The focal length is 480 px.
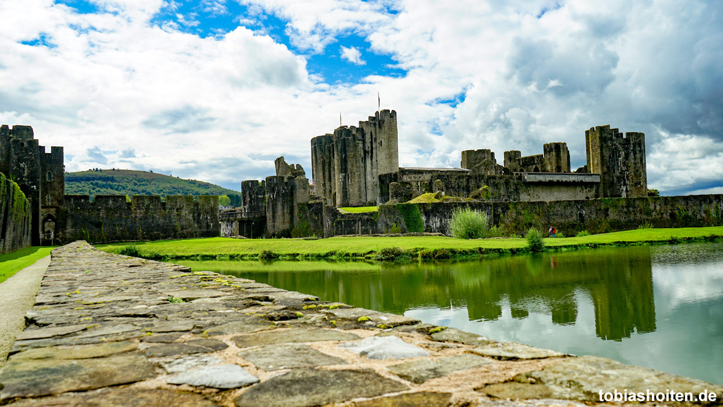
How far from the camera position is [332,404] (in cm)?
203

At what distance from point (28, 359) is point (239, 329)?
1328mm

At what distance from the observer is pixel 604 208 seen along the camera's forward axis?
33.0 meters

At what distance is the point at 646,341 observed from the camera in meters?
6.69

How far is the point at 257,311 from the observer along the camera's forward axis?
4309mm

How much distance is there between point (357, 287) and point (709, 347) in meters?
8.03

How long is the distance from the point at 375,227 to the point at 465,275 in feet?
51.5

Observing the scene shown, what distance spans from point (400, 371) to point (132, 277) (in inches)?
229

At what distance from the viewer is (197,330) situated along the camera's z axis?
3.49 meters

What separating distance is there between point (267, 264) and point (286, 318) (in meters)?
17.1

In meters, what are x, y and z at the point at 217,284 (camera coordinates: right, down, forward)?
(-1.91, 1.07, 6.28)

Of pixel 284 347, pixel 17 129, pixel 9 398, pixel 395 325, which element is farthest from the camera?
pixel 17 129

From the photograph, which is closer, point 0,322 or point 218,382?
point 218,382

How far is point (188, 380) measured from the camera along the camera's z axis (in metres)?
2.27

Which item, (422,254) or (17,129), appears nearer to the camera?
(422,254)

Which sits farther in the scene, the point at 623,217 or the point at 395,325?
the point at 623,217

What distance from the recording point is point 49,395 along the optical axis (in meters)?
2.03

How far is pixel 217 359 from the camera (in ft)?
8.76

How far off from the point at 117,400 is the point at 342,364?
111 cm

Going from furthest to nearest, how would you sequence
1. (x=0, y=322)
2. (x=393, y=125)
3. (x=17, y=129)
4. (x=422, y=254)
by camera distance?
(x=393, y=125)
(x=17, y=129)
(x=422, y=254)
(x=0, y=322)

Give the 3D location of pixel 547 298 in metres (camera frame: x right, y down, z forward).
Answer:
(3.93, 2.01, 10.05)

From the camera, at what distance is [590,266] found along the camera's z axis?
1544 cm

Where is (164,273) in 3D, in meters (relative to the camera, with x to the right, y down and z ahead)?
(-3.17, 1.13, 7.66)
